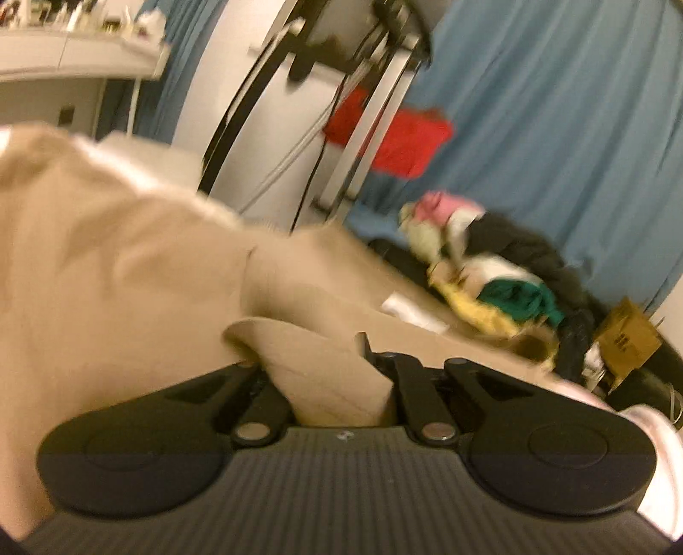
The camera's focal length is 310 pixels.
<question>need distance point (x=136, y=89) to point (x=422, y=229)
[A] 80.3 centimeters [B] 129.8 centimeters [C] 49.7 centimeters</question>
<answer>[B] 129.8 centimeters</answer>
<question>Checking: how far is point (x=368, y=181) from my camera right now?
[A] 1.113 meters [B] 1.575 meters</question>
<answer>[A] 1.113 meters</answer>
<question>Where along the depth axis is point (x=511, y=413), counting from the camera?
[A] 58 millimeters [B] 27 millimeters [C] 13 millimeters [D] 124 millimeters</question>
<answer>[A] 58 millimeters</answer>
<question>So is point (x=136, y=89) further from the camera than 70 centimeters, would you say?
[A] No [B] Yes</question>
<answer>[B] Yes</answer>
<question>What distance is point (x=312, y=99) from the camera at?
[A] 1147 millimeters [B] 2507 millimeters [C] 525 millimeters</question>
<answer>[A] 1147 millimeters</answer>
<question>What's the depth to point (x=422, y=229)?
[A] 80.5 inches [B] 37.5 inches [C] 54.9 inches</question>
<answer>[B] 37.5 inches</answer>
